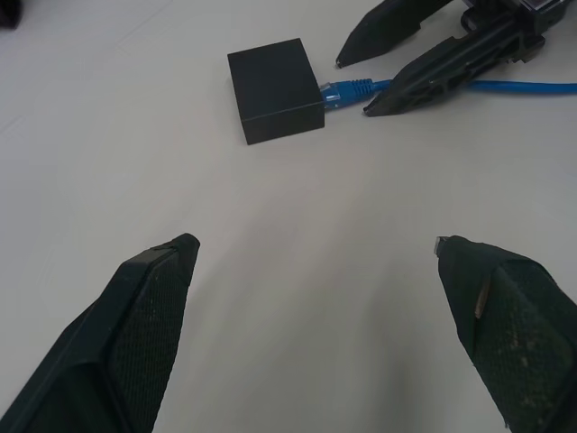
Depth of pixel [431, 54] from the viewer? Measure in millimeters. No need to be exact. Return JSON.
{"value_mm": 177}
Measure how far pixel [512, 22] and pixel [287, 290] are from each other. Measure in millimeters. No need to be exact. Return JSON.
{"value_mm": 168}
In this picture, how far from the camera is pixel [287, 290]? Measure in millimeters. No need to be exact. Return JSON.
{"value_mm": 152}
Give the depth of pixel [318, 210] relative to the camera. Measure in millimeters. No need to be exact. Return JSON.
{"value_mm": 172}
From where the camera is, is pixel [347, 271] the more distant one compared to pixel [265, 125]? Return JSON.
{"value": false}
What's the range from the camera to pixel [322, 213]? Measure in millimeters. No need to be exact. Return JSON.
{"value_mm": 171}
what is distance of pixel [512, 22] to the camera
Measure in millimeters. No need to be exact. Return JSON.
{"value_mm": 170}
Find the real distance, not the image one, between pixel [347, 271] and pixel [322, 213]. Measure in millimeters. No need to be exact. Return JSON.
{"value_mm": 32}
